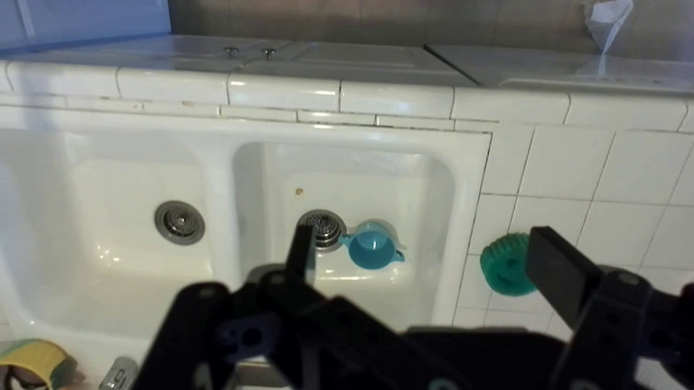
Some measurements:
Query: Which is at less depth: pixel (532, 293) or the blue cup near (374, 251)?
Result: Pixel (532, 293).
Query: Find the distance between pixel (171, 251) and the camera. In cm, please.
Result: 92.4 cm.
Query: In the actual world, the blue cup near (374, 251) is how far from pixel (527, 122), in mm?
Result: 417 mm.
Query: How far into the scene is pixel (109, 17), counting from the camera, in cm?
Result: 96.3 cm.
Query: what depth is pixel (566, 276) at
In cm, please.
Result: 13.1 cm.
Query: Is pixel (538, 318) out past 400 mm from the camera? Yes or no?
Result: Yes.
